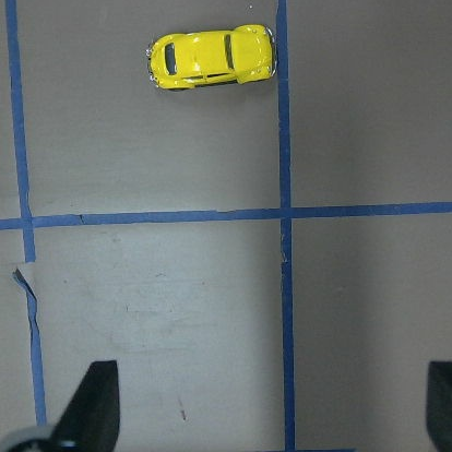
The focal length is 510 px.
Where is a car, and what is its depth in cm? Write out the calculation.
Position in the image: (185, 61)
Edges: (147, 66), (275, 50)
Apparent span = √((275 − 147)² + (66 − 50)²) = 129 px
Physical span ≈ 11.1 cm
Distance = focal length × physical span / apparent span = 510 × 11.1 / 129 = 43.9 cm
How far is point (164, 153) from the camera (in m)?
0.464
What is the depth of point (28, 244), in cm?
47.2
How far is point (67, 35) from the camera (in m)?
0.452
